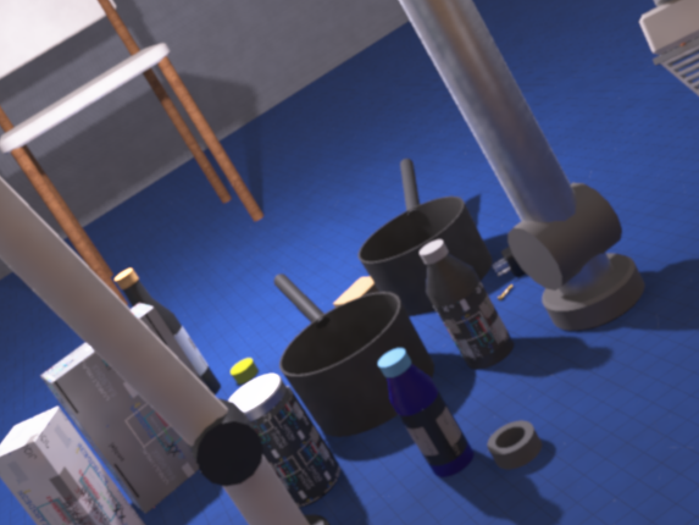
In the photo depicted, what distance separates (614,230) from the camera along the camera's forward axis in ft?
3.59

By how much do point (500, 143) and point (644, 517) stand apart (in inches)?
16.63

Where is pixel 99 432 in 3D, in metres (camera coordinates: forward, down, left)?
(1.232, 0.216, 0.317)

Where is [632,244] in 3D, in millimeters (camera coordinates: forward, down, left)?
(1231, -22, -351)

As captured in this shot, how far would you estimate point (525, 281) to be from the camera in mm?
1295

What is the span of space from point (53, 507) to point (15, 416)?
87.3 centimetres

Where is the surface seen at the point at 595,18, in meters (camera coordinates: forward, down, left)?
(2.322, -0.572, -0.579)

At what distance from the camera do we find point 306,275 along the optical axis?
1774 mm

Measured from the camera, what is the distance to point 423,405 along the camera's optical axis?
0.97 m

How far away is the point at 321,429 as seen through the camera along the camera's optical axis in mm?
1213

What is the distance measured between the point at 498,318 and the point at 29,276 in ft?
1.80

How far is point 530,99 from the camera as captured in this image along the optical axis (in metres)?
2.02

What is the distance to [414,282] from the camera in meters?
1.35

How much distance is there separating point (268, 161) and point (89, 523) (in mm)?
1821

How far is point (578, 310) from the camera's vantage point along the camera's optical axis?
109.4 centimetres

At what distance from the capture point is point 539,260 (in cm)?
109.5
